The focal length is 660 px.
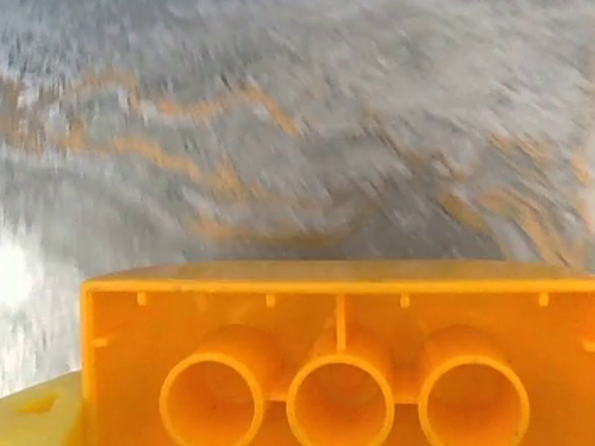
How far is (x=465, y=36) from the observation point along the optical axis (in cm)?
11.1

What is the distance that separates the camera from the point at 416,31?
112mm

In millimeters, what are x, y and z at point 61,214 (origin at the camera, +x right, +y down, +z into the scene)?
(-42, -2, 122)

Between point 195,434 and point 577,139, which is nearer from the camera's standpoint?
point 195,434

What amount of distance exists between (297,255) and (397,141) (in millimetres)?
26

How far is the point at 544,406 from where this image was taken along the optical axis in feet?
0.26

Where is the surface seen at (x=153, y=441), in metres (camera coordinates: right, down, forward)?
(-0.018, 0.027, 0.086)

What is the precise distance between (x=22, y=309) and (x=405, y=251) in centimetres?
7.0

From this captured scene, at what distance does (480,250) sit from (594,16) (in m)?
0.04

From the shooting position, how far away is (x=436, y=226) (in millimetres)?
114

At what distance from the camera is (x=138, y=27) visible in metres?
0.12

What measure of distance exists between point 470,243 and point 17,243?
0.08 meters

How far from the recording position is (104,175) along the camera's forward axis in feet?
0.40

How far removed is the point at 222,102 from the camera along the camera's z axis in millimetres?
117

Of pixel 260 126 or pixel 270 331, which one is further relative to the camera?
pixel 260 126

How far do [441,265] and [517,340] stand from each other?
20 mm

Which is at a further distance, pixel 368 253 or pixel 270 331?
pixel 368 253

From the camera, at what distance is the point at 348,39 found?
0.373 ft

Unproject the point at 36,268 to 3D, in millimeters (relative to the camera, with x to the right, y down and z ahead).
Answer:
(-47, 8, 123)

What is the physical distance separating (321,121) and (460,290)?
0.05m

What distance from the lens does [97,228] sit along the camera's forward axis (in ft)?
0.40
